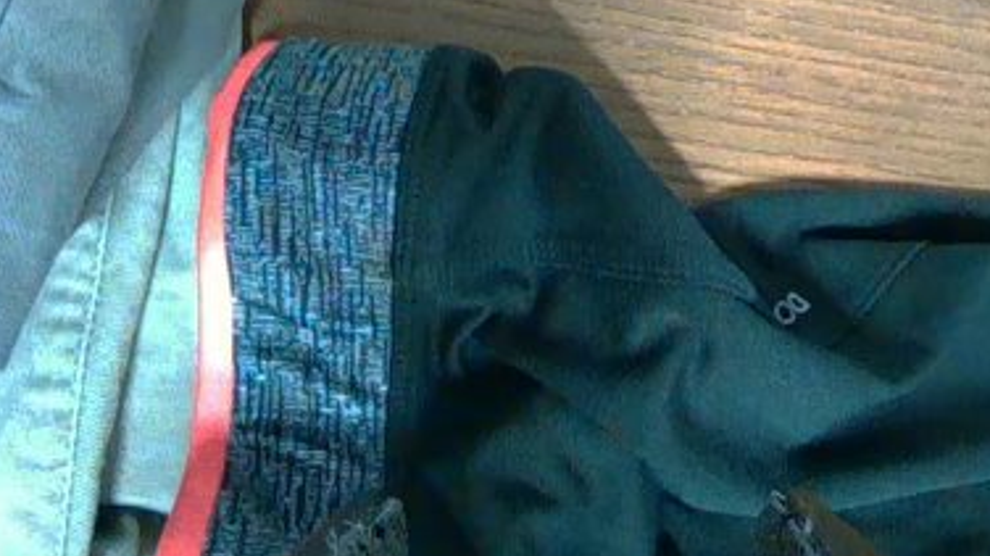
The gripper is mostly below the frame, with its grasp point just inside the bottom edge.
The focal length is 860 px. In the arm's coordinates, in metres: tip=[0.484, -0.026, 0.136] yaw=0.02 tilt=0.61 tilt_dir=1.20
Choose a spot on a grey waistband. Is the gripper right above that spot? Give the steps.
Grey waistband: pixel (304, 285)
Where the gripper would land: (452, 410)
Gap right in the picture ≈ -0.035 m
Gap up in the picture ≈ 0.030 m
Picture right, in the arm's axes = (cos(yaw), sin(yaw)) = (cos(0.02), sin(0.02)) = (1.000, 0.020)
Picture up, in the arm's axes = (-sin(yaw), cos(yaw)) = (-0.020, 1.000)
Move = gap right × picture right + gap up × picture up = -0.035 × (1.000, 0.020) + 0.030 × (-0.020, 1.000) = (-0.036, 0.029) m
Goal = tip + move = (0.484, -0.026) + (-0.036, 0.029) = (0.448, 0.003) m
Distance to move = √((-0.036)² + 0.029²) = 0.046 m
Lined up (within 0.02 m)? 0.046 ≥ 0.02, so no
